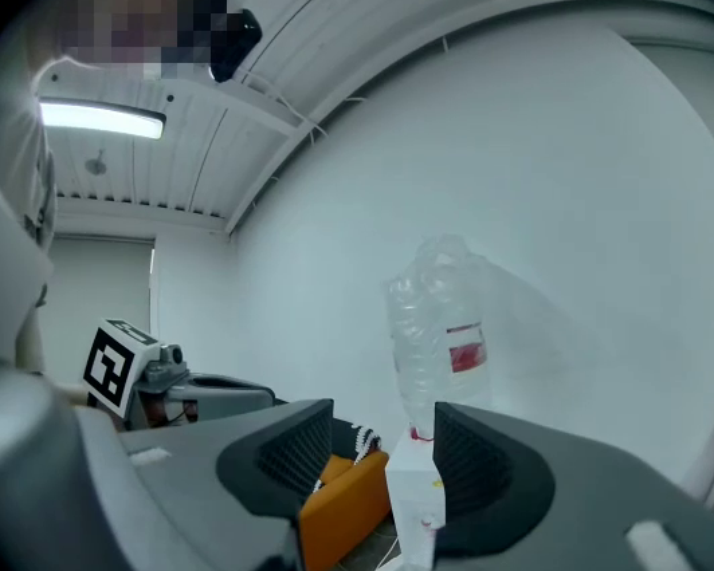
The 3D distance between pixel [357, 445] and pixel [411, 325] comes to 87.5 cm.
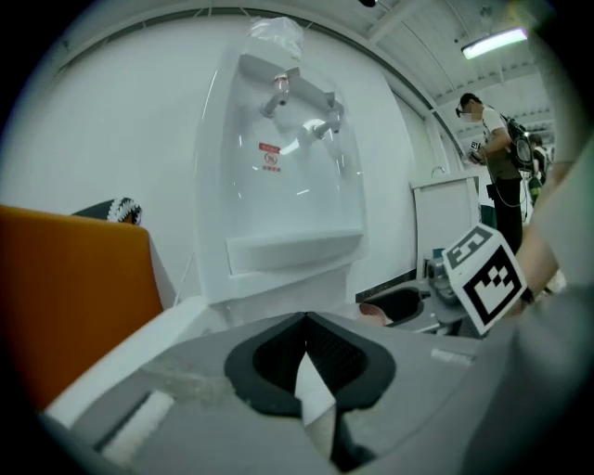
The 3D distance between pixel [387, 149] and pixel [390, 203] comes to 43.9 cm.
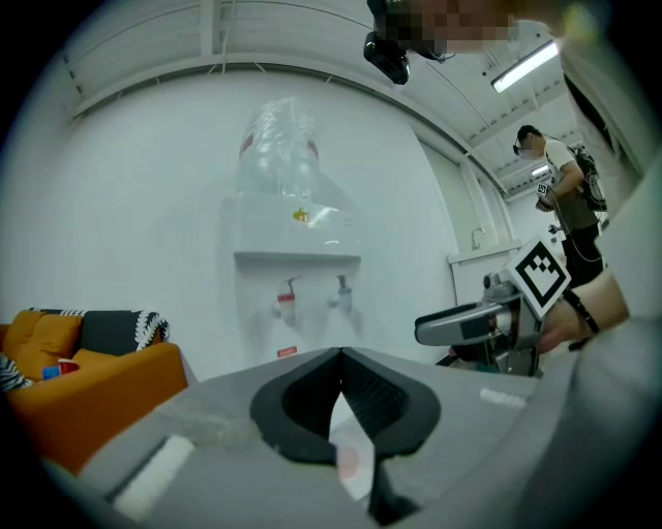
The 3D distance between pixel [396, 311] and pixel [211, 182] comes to 111.3 cm.
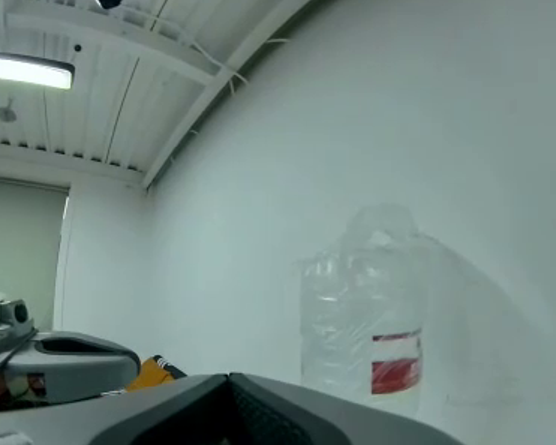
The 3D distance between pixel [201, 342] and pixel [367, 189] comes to 130.8 cm.
